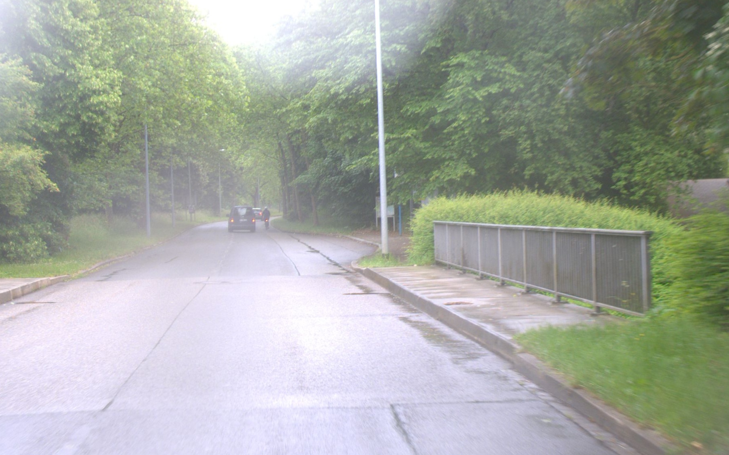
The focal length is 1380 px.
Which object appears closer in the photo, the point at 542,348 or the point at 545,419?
the point at 545,419

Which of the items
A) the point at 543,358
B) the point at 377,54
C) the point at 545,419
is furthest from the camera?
the point at 377,54

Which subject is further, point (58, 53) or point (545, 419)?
point (58, 53)

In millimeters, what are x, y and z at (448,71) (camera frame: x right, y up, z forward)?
(2349, 4326, 38527)

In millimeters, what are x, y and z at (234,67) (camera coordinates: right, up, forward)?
(-5546, 6767, 58872)

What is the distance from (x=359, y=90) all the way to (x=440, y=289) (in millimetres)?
17079

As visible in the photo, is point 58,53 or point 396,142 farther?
point 58,53

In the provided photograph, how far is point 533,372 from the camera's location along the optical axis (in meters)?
12.9

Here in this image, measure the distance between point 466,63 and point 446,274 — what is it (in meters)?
15.4

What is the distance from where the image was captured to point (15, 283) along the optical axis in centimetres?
2731

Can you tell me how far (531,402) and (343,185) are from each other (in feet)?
227

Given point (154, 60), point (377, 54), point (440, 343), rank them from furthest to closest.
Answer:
point (154, 60) > point (377, 54) > point (440, 343)

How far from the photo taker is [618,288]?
51.9 feet

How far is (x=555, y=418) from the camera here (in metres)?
9.97

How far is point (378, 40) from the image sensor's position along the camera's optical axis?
3744 centimetres

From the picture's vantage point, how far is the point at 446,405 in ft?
35.1

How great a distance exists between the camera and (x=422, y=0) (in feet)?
125

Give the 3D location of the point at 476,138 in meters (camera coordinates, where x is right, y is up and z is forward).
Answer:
(2.97, 2.34, 36.53)

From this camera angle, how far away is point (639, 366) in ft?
34.3

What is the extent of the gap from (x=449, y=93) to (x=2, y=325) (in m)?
20.6

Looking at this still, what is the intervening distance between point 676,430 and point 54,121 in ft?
115

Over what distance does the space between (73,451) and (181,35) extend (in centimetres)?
4528

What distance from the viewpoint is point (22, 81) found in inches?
1316
